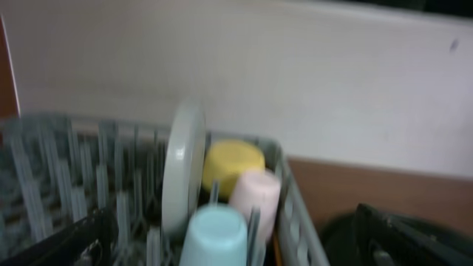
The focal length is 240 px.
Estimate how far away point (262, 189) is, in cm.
30.2
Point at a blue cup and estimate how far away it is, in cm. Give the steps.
Pixel: (216, 244)
Edges: (186, 234), (247, 234)
Apparent size = 247 - 186 = 61 px
Real size ≈ 5.7 cm
Distance = focal length * real size / apparent size = 240 * 5.7 / 61 = 22.4 cm
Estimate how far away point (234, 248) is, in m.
0.215
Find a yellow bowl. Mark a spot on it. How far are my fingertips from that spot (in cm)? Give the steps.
Where the fingertips would meet: pixel (234, 218), depth ≈ 9.5 cm
Yellow bowl: pixel (233, 156), depth ≈ 39.3 cm
Forward = object depth - fingertip depth = 39.3 - 9.5 = 29.8 cm
Right of the fingertips ≈ -0.4 cm
Down from the fingertips ≈ 0.3 cm
Total distance = sqrt(forward^2 + right^2 + down^2) = sqrt(29.8^2 + (-0.4)^2 + 0.3^2) = 29.8 cm
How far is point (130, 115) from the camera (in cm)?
62.4
